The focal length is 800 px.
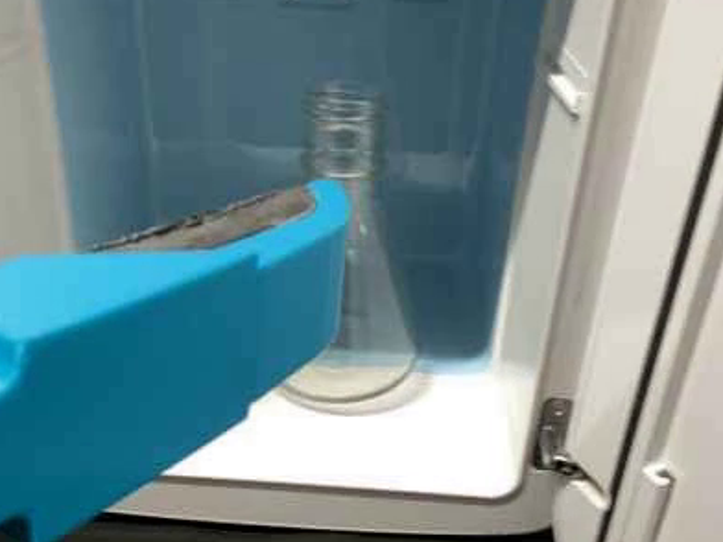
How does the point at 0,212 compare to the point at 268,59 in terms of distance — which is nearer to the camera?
the point at 0,212

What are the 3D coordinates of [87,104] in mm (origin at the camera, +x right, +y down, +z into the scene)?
(-128, -78, 376)

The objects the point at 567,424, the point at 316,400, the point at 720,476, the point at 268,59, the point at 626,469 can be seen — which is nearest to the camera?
the point at 720,476

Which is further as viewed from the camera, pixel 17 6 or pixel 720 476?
pixel 17 6

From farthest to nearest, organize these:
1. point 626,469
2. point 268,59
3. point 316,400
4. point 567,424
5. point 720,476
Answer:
point 268,59, point 316,400, point 567,424, point 626,469, point 720,476

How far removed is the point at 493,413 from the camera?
1.213 ft

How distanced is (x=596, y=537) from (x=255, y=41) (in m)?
0.30

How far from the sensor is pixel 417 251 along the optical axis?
0.49 m

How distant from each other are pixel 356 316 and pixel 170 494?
112mm

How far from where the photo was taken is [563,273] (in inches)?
11.04

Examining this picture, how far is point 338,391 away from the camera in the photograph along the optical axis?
374 millimetres

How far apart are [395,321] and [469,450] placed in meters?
0.07

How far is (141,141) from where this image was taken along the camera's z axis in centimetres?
45.5

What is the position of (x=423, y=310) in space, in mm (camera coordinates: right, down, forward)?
(35, 22, 453)

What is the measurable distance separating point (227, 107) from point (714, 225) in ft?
0.99

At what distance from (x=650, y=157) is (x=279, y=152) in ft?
0.87

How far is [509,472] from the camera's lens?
1.083 ft

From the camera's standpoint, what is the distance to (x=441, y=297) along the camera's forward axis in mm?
463

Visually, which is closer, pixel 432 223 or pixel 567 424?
pixel 567 424

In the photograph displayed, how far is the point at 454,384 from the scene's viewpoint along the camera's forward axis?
1.303ft

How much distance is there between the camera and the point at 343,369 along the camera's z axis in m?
0.37

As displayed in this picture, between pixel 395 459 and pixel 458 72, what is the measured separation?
219 mm

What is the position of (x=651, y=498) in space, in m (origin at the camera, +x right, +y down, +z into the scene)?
(0.093, 0.073, 0.259)
